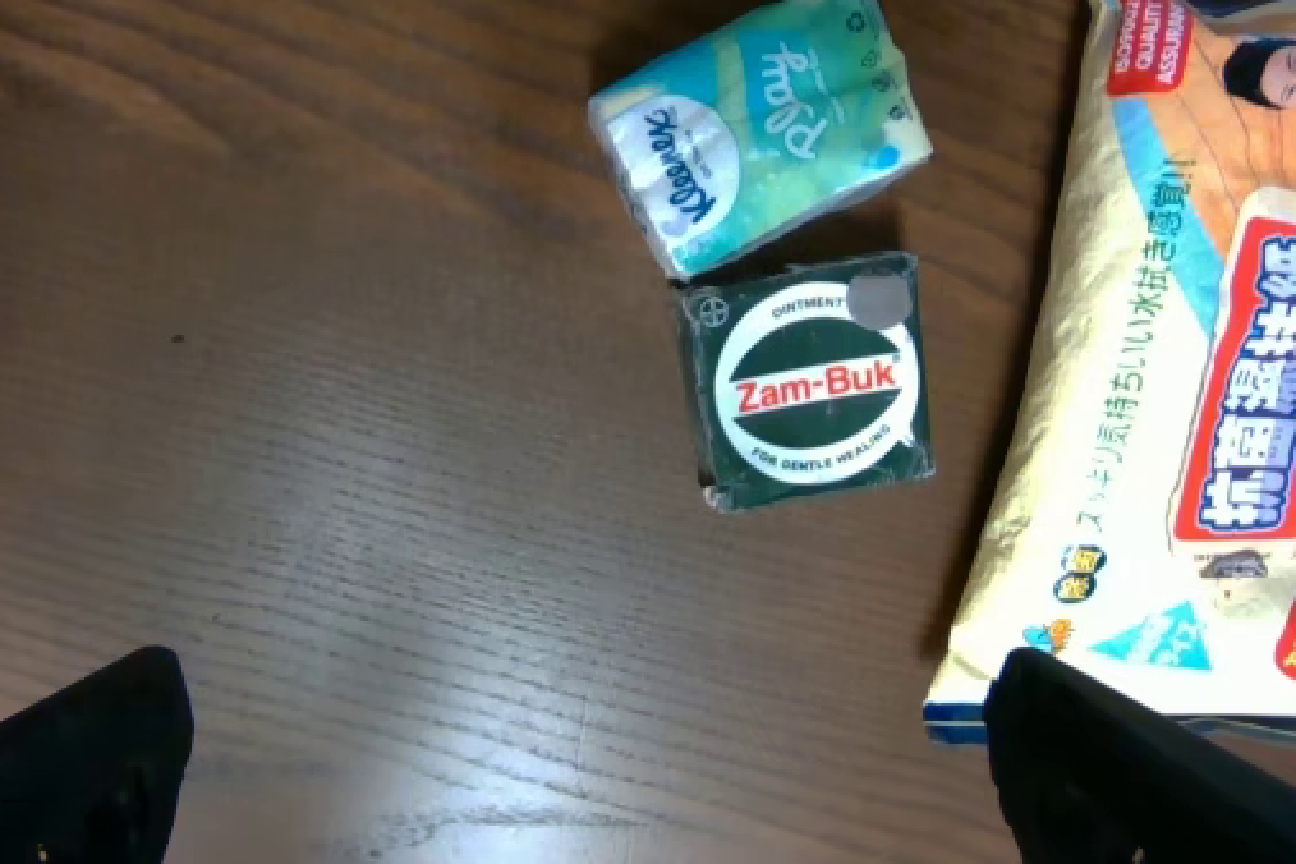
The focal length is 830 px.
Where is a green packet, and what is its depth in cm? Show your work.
Pixel: (760, 126)
Endpoints: (625, 191), (903, 61)
Size in the image = √((903 − 625)² + (191 − 61)²) = 307 px
True size ≈ 7.6 cm
Distance from the camera = focal length × true size / size in the image = 830 × 7.6 / 307 = 20.5 cm
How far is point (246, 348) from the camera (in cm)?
24.2
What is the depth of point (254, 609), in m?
0.258
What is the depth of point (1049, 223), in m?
0.243
